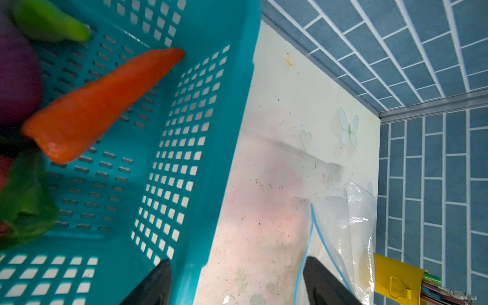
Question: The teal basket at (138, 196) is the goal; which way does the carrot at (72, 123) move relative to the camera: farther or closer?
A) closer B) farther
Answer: B

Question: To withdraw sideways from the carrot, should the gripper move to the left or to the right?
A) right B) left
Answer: A

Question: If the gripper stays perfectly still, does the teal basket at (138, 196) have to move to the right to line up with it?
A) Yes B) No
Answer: A

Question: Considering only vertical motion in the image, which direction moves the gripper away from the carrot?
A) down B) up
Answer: A

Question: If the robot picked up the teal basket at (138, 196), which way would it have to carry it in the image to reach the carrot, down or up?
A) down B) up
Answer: B

